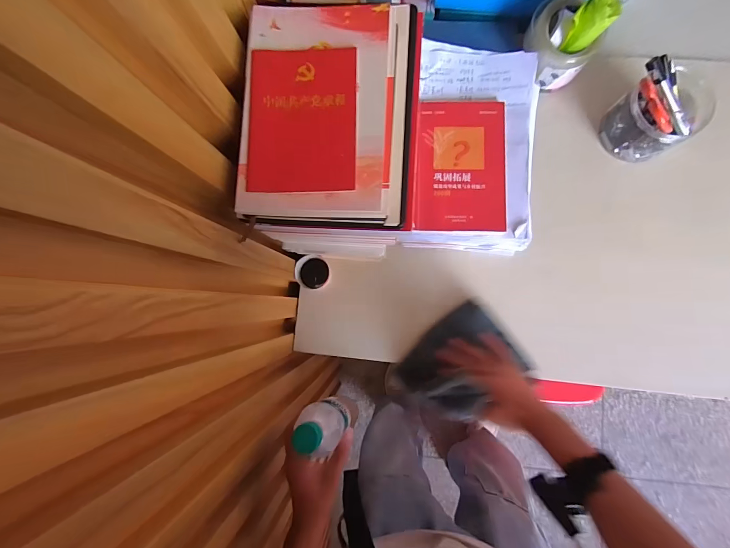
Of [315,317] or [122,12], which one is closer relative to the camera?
[122,12]

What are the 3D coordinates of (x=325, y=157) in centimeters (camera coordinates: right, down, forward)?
(-3.7, -11.1, 30.8)

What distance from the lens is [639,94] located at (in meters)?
0.507

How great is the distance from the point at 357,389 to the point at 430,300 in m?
0.857

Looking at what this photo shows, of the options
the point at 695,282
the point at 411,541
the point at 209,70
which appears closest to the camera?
the point at 209,70

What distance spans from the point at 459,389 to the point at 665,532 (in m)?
0.243

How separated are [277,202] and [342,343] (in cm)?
33.9

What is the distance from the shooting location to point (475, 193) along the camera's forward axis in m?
0.506

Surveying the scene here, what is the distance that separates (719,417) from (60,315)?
6.391ft

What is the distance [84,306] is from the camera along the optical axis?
7.38 inches

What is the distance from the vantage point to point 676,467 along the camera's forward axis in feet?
4.104

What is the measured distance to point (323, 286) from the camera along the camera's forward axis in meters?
0.587

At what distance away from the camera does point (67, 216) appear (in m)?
0.175

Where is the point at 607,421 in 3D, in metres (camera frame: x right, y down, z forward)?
(0.932, 0.566, 1.255)

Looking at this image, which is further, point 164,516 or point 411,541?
point 411,541

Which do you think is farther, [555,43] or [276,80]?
[555,43]

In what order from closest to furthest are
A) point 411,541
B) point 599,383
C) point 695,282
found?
1. point 411,541
2. point 695,282
3. point 599,383

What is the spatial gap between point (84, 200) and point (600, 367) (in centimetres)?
103.8

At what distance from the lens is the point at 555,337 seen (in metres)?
0.896

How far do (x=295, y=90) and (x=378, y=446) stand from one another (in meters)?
0.752

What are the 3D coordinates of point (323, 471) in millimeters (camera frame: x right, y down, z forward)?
(-57, 271, 449)

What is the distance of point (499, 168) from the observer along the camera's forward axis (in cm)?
50.7

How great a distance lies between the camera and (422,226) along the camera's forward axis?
0.502m
